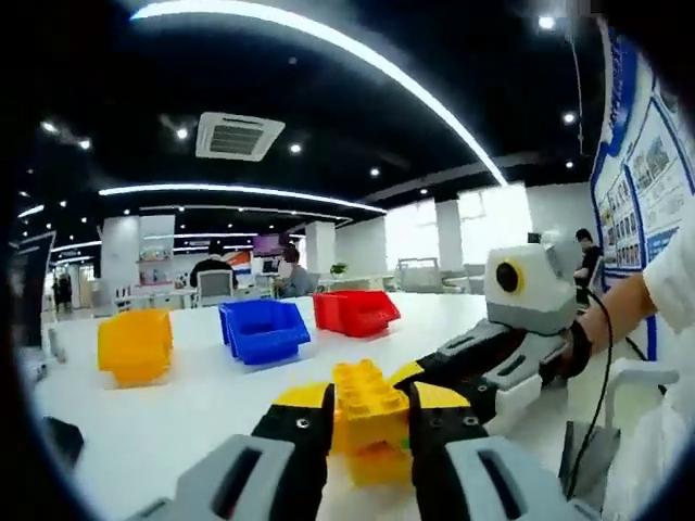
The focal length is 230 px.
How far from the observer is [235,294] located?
8.161 ft

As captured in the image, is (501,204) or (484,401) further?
(501,204)

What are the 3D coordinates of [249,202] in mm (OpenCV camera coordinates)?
(-2547, -1738, 4433)

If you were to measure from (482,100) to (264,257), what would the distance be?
3901 mm

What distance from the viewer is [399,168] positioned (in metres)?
3.930

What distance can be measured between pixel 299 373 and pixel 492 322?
227mm

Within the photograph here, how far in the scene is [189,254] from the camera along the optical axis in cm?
492.8

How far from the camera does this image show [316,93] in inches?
72.21

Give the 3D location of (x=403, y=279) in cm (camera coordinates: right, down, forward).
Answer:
(40.6, -1.1, 233.7)

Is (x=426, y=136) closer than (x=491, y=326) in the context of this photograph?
No

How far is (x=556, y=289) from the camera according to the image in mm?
115

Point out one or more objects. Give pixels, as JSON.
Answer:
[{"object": "white table", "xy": [162, 422]}]

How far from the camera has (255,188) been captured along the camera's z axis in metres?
3.506

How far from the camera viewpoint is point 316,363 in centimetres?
30.1

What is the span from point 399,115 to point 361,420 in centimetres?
319.6

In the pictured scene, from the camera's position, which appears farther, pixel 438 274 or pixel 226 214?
pixel 226 214

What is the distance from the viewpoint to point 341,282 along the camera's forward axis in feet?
14.771

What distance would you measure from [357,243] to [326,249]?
2.898 feet
